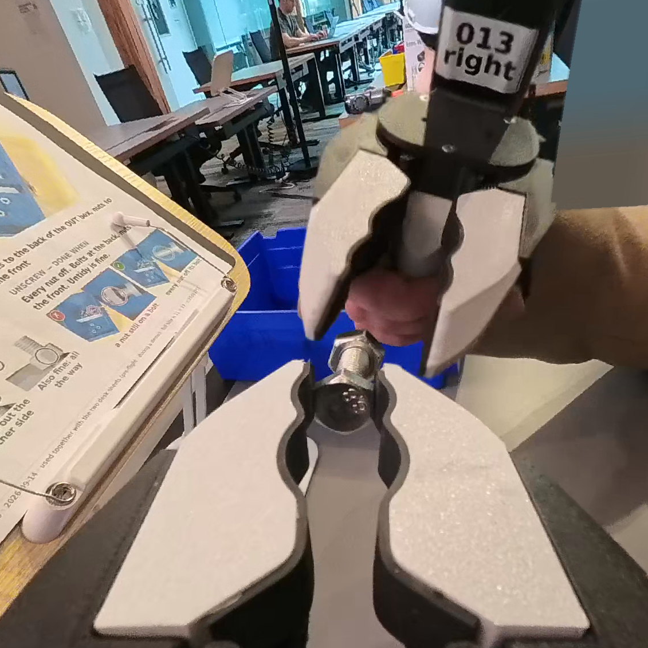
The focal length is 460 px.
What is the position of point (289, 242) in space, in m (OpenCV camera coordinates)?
(-0.043, -0.100, 0.661)

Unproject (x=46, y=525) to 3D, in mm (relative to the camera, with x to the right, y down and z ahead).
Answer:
(-122, 91, 197)

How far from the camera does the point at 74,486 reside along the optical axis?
0.670 ft

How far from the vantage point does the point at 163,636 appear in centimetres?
5.6

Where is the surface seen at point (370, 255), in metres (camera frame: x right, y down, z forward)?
(0.021, -0.026, 0.202)

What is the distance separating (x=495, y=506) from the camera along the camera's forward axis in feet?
0.245

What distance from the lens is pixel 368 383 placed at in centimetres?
12.4

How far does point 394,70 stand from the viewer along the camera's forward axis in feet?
6.602

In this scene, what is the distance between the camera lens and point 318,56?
206.15 inches

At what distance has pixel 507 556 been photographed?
0.065 metres

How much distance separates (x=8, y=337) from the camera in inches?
10.13

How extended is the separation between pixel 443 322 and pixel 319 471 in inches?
11.56

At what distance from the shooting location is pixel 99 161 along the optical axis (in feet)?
1.290
